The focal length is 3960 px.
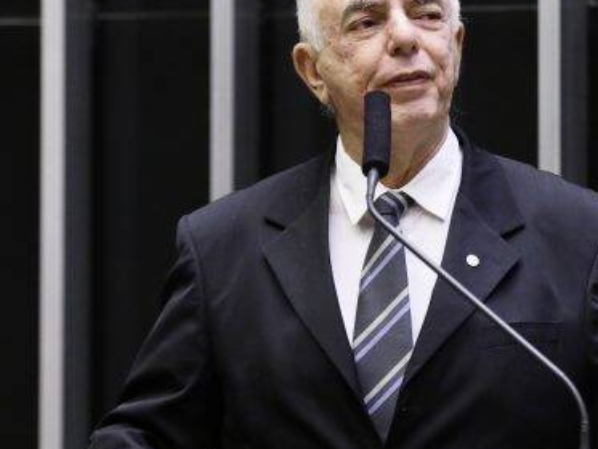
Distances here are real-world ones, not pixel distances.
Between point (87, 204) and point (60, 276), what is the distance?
0.33 meters

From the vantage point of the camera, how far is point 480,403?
5416mm

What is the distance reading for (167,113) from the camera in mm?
11758

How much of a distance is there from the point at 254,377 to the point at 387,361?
0.20m

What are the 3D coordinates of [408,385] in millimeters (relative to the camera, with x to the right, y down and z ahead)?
(149, 220, 5390)

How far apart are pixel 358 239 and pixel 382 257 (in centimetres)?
10

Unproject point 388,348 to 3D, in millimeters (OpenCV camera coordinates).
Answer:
(125, 172, 5490)

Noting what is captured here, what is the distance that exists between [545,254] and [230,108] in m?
5.83

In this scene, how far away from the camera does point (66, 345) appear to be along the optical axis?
1156 centimetres

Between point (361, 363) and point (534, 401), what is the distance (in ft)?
0.80

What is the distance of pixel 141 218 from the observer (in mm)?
11750

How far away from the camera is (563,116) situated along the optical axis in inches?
435

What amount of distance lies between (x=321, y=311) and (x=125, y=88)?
6.31m

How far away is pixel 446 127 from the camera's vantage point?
5.83 m

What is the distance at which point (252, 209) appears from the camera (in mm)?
5888

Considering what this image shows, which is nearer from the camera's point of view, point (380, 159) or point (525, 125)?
point (380, 159)

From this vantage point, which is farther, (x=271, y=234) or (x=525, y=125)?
(x=525, y=125)

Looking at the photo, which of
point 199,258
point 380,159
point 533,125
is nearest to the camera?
point 380,159

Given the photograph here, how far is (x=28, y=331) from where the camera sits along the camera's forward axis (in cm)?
1190

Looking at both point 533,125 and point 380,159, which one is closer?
point 380,159

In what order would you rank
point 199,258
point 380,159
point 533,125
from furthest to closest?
point 533,125 → point 199,258 → point 380,159

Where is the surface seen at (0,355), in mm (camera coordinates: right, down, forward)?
(-894, 392, 11898)

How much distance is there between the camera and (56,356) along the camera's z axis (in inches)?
452
